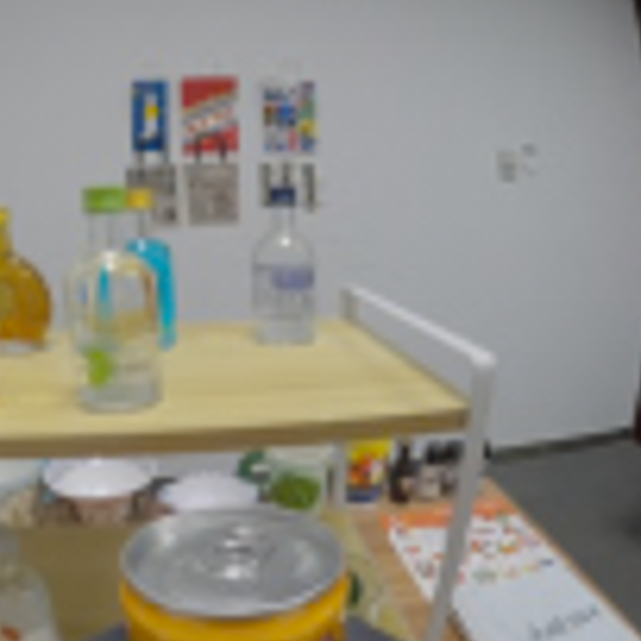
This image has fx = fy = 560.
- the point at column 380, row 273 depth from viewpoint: 2.17 m
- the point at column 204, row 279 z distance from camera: 2.00 m
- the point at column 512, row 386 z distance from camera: 2.45 m
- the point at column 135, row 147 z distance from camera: 1.84 m
